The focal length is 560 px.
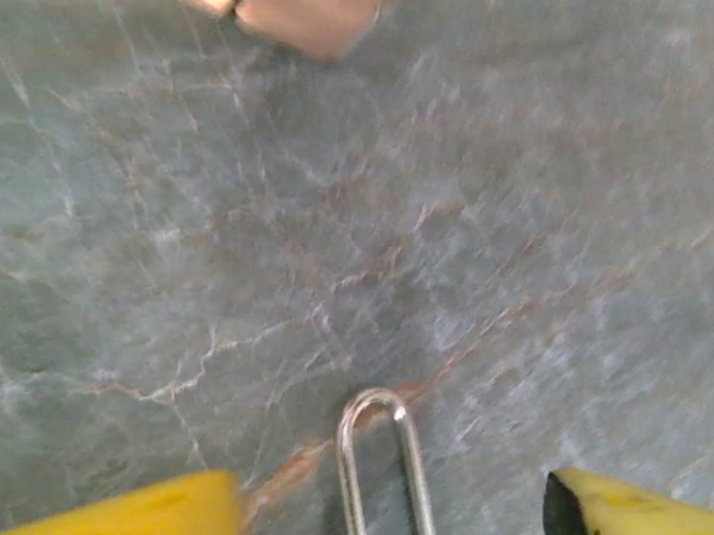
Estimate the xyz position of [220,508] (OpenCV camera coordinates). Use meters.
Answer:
(-0.022, 0.038, 0.088)

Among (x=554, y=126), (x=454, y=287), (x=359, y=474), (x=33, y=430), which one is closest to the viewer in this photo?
(x=33, y=430)

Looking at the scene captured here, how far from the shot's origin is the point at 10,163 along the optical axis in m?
0.105

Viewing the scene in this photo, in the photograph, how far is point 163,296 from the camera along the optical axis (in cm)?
11.5

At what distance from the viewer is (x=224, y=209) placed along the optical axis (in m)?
0.125

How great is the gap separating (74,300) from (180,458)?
0.036m

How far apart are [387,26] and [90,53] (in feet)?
0.263

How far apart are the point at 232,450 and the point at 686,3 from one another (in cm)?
29.0

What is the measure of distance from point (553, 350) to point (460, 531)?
0.208ft

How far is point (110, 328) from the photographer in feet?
0.356

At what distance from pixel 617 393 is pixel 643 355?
0.022m

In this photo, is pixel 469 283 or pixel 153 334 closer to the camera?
pixel 153 334

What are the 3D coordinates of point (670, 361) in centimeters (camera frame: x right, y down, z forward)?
(12.0, 3.6, 20.6)

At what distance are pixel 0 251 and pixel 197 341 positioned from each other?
0.125 feet

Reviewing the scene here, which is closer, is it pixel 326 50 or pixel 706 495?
pixel 326 50

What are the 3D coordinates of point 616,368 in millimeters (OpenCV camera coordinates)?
(90, 35, 188)

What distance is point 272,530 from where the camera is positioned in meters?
0.117

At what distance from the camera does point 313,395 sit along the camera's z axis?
127mm

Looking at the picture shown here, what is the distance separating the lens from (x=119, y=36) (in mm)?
120

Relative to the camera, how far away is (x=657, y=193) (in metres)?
0.222

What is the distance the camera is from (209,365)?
0.117m

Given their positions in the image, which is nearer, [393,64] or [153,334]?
[153,334]

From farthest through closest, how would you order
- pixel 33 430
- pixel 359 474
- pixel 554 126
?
1. pixel 554 126
2. pixel 359 474
3. pixel 33 430
